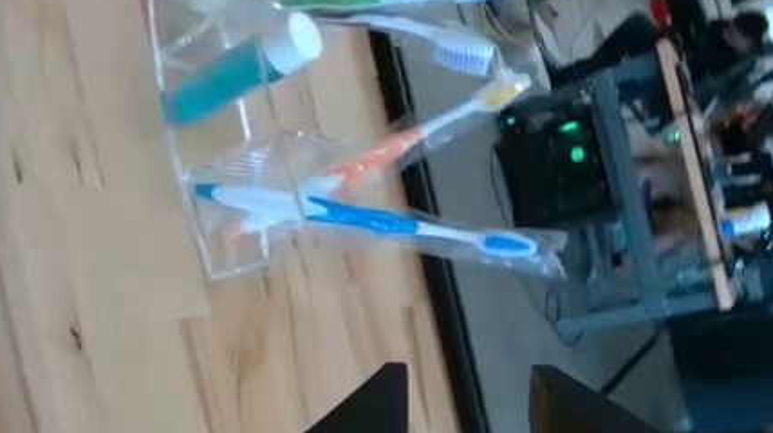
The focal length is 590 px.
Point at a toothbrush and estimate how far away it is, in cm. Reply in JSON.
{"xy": [463, 49], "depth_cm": 29.6}
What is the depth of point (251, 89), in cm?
29.4
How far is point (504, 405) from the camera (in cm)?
245.4
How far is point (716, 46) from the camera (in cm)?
296.4
